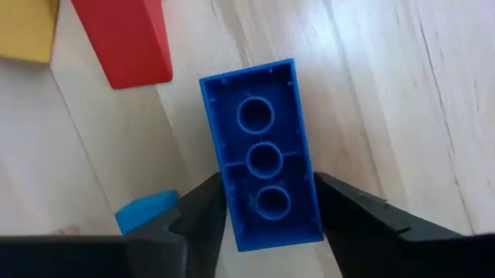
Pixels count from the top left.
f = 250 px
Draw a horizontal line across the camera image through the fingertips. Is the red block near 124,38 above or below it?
above
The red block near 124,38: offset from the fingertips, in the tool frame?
6.0 cm left, 5.9 cm up and 1.0 cm forward
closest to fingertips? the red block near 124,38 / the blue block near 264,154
blue block
